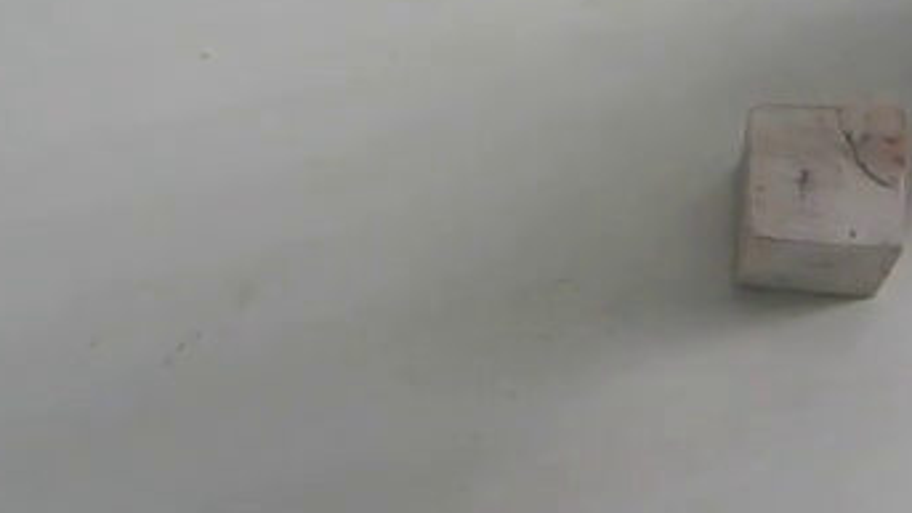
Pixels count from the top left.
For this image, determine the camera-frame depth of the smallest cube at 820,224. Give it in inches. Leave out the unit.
13.2
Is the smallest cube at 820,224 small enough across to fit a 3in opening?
Yes.
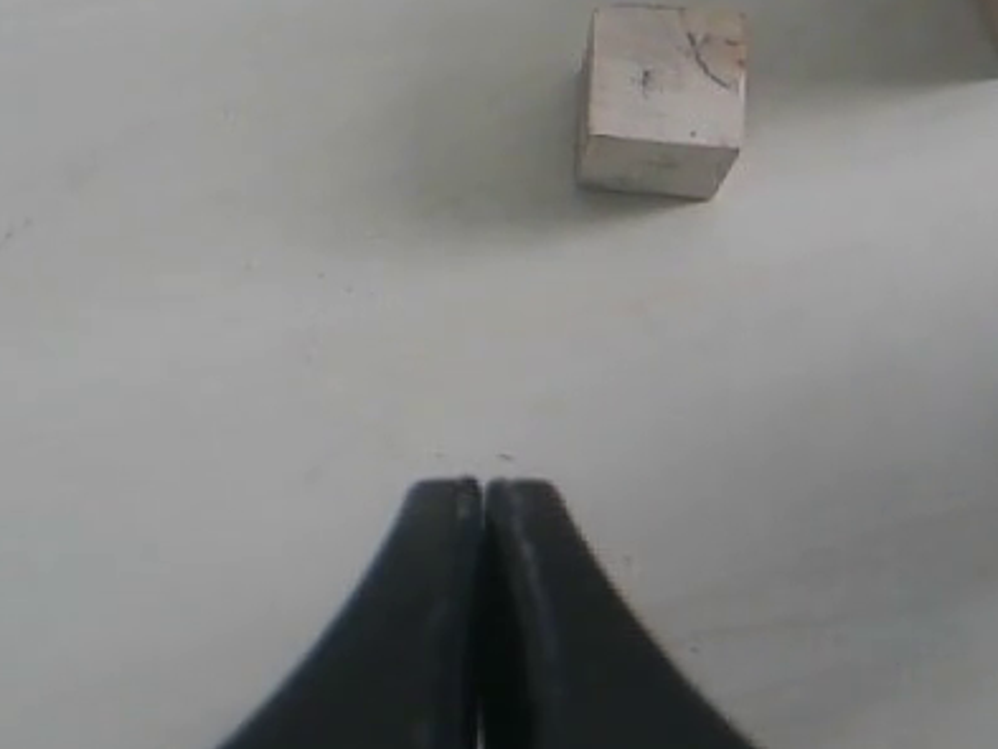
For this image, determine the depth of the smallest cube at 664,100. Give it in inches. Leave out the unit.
12.7
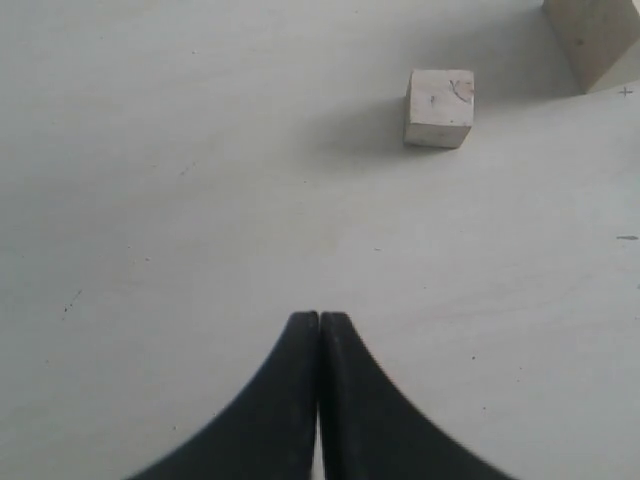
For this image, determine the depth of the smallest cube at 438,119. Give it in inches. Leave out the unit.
12.5
